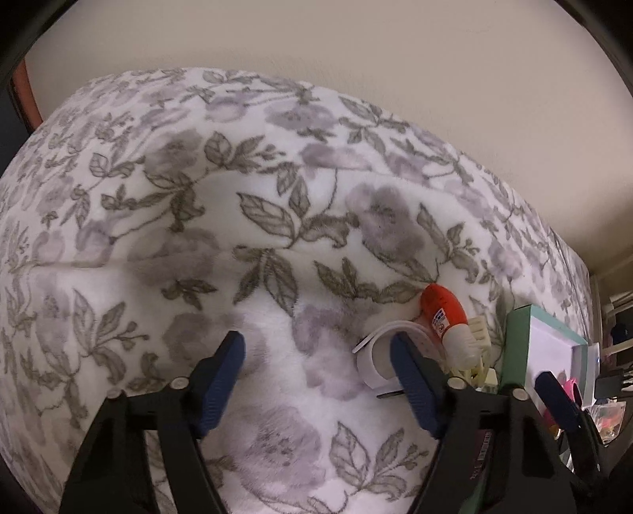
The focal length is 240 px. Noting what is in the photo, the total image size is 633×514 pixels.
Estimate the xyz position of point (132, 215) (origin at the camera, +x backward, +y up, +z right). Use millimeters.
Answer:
(-153, 46, -149)

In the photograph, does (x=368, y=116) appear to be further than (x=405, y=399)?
Yes

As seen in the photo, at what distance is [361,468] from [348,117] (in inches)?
12.98

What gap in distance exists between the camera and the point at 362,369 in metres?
0.14

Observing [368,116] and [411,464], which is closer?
[411,464]

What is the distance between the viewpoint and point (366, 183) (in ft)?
0.65

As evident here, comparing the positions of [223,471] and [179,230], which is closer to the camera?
[223,471]

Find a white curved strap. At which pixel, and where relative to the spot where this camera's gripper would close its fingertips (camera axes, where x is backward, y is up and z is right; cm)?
[376, 356], offset (-1.9, -2.1, 4.0)

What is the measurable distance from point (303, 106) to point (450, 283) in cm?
24.1

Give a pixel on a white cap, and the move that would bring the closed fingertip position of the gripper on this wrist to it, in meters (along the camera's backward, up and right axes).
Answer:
(461,347), offset (0.020, -0.007, 0.080)

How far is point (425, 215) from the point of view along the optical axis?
19.9 centimetres

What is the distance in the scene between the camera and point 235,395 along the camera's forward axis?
12.8 cm

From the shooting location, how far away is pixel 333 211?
0.18 meters

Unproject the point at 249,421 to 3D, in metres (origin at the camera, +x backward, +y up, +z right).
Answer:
(-0.123, -0.090, -0.040)

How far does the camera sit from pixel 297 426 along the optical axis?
0.13 meters

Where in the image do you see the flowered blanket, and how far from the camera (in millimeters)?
(277,198), 178 millimeters

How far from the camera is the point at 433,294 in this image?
0.16 metres

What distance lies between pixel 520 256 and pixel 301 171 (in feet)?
0.89

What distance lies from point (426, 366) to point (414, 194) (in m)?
0.17

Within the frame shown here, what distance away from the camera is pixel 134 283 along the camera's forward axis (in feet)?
0.45
